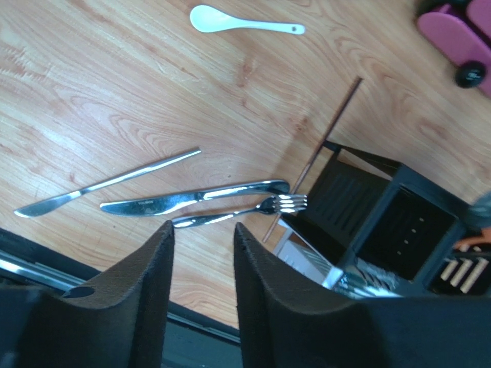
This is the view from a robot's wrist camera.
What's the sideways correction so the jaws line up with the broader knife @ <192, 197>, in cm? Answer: Roughly 1.6 centimetres to the left.
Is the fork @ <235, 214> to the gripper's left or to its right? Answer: My answer: right.
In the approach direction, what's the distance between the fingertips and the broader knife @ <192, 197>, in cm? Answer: Close to 16.1 centimetres.
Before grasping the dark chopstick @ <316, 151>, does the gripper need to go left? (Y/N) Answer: N.
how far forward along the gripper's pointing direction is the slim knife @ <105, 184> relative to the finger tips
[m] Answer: The slim knife @ <105, 184>: 0.159 metres.
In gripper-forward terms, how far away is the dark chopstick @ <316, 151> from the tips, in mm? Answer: Looks like 212 millimetres.
